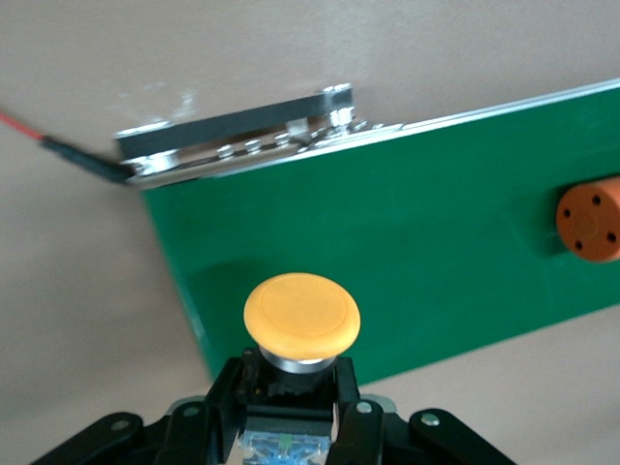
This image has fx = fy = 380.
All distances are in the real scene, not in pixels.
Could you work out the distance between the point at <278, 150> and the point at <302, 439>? around 12.8 cm
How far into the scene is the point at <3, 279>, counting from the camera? around 23.8 cm
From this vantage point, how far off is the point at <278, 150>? around 18.7 cm
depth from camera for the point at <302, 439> around 13.2 cm
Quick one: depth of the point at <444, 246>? around 21.5 cm
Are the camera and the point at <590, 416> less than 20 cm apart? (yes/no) no
